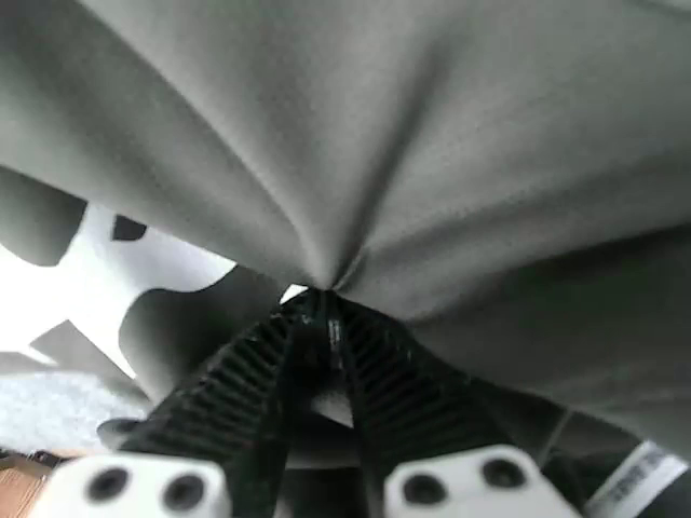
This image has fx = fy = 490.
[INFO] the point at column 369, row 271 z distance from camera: 12.1 cm
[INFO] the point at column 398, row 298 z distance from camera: 12.2 cm
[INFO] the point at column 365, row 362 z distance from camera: 10.1 cm
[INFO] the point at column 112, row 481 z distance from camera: 7.5 cm
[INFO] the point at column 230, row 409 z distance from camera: 9.1 cm
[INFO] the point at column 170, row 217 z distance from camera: 11.8 cm
